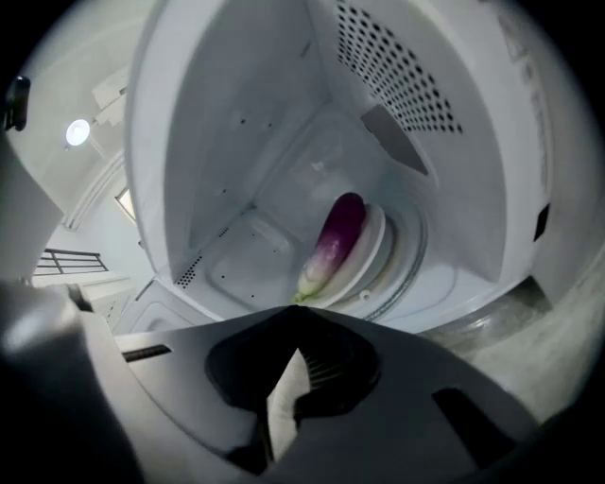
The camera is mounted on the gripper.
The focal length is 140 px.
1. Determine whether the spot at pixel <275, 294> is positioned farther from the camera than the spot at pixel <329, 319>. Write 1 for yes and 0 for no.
1
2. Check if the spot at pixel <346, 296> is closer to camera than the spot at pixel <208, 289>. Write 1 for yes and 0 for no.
1
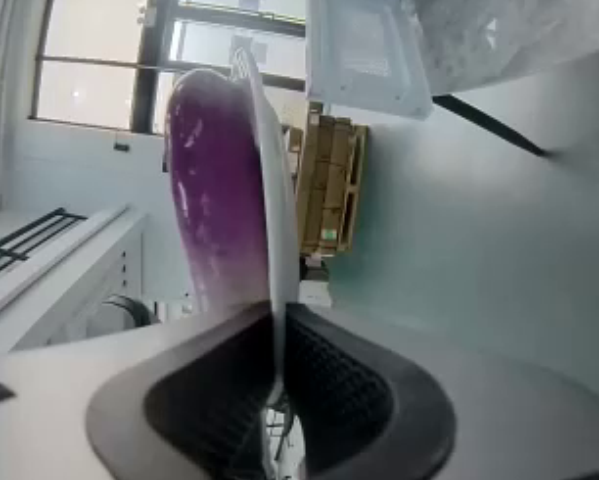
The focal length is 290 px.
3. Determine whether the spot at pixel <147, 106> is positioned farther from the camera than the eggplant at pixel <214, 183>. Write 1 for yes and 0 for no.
1
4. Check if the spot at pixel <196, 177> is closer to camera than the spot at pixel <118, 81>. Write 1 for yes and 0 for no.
1
